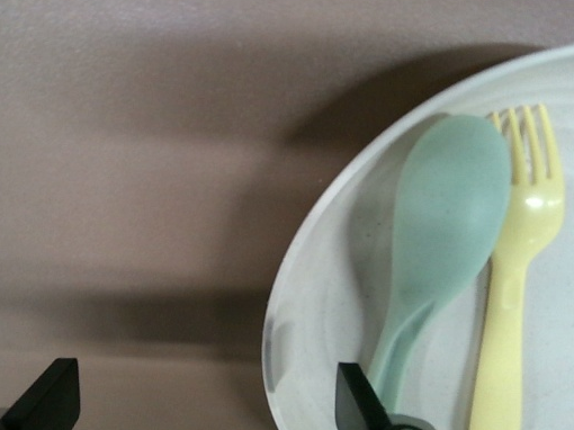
> State whether the gripper appears to the left or right of the grey-green spoon at x=453, y=189 in the photo.
left
> Horizontal direction for moving the plate at x=328, y=301 to the grey-green spoon at x=453, y=189? (left/right)
right
> To bring the plate at x=328, y=301 to the fork at x=536, y=212, is the motion to the right or to the left in the image?
right
> up or down in the image to move the gripper away from the grey-green spoon at x=453, y=189?
down
> Considering only the image's vertical axis, to reach the grey-green spoon at x=453, y=189, which way does the plate at x=328, y=301 need to move?
up
> Which direction on screen, down or up, brings the plate at x=328, y=301 to the fork at x=536, y=212?
up
